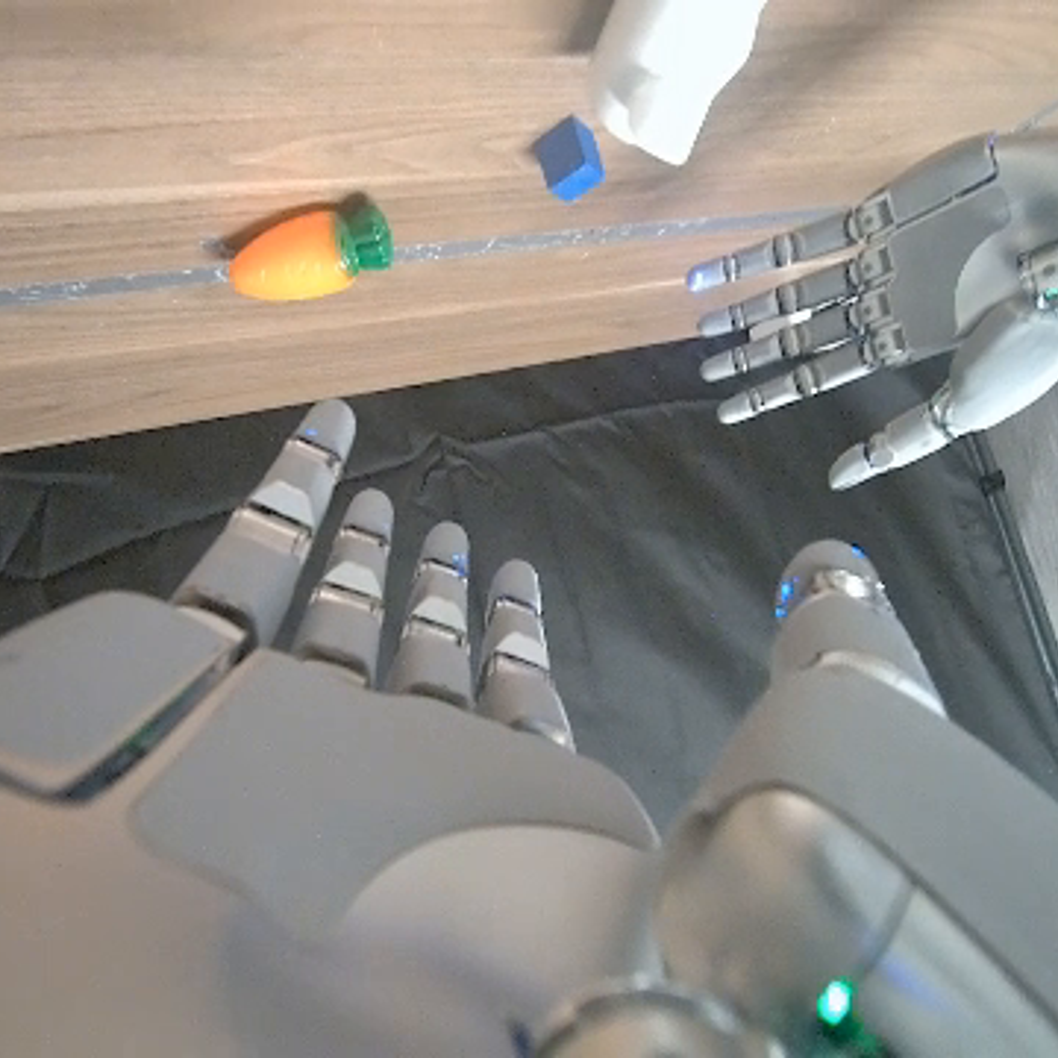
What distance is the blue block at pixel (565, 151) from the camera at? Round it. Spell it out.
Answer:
Thirty-six centimetres.
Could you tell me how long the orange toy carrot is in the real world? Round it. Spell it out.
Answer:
Nine centimetres.
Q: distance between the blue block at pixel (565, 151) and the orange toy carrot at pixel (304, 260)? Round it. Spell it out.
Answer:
Sixteen centimetres.
